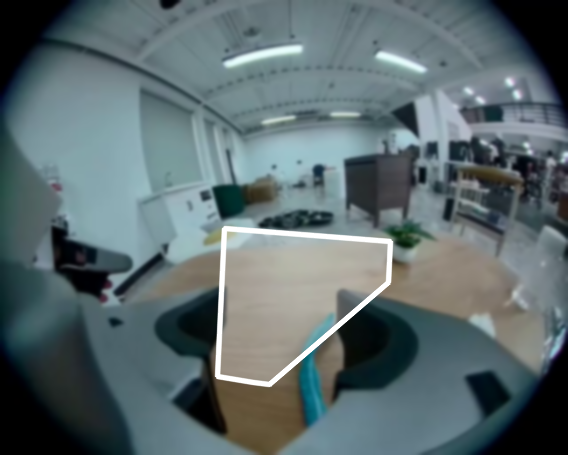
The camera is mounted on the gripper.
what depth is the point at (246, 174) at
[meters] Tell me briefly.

The depth is 5.26 m.

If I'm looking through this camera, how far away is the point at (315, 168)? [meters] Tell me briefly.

Close to 4.52 m.

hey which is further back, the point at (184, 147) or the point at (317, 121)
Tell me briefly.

The farther one is the point at (317, 121).

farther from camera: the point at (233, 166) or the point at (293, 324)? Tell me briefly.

That's the point at (233, 166).

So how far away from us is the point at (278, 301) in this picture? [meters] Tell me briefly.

It's about 0.22 m away.

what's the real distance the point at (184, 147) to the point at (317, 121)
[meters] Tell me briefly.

Around 4.65 m, point to point.

